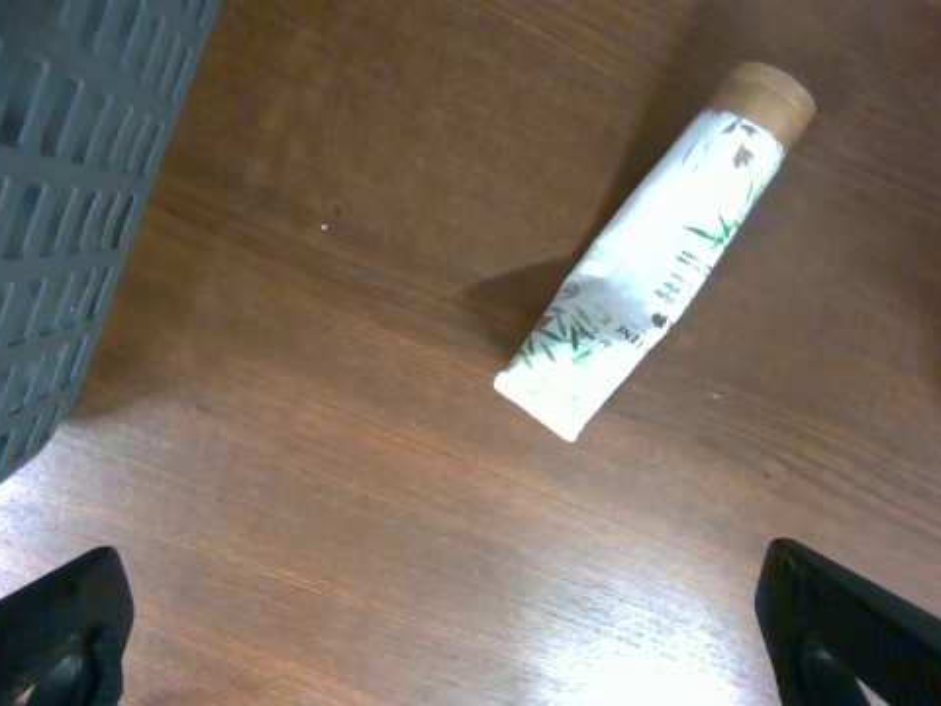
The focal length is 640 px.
Query: What's the span of the gold cap along its longest direction?
[A] 9.6 centimetres
[B] 4.5 centimetres
Result: B
Query: Can you estimate how wide the gold cap actually is? (in cm)
Result: 2.6 centimetres
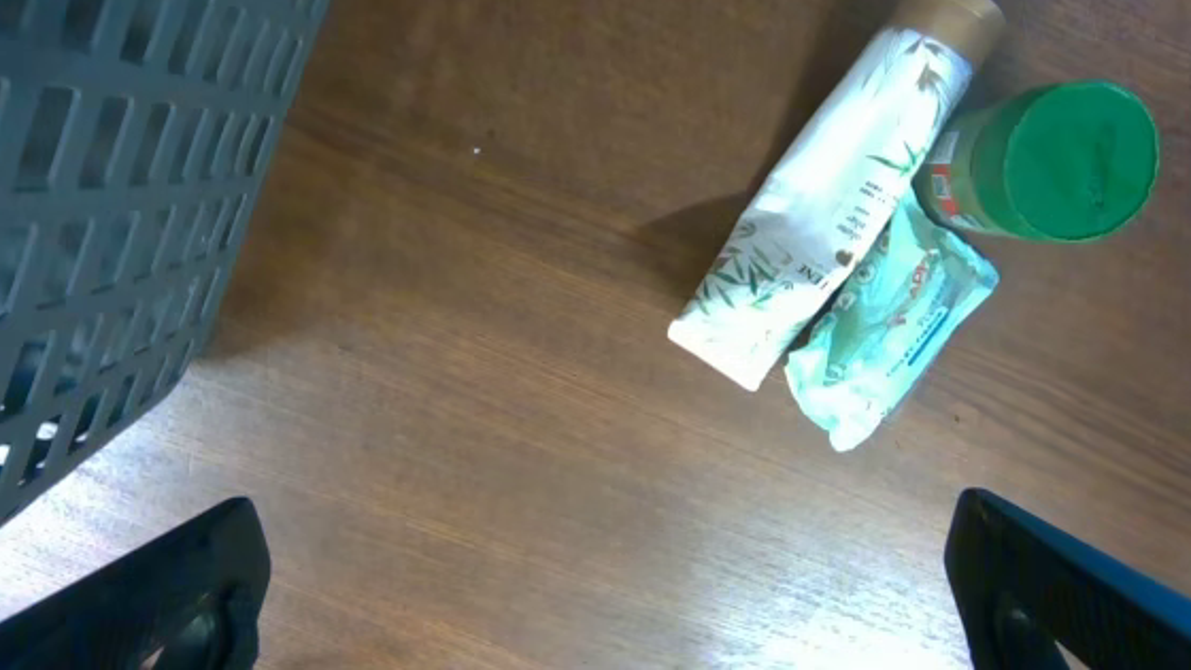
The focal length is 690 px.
Query: What's the span of the packet at (924, 279) along its longest direction?
[A] 48.2 centimetres
[B] 11.8 centimetres
[C] 97.4 centimetres
[D] 23.9 centimetres
Result: B
Query: Can you estimate how wide the packet at (924, 279) actually is?
[A] 5.8 centimetres
[B] 10.8 centimetres
Result: A
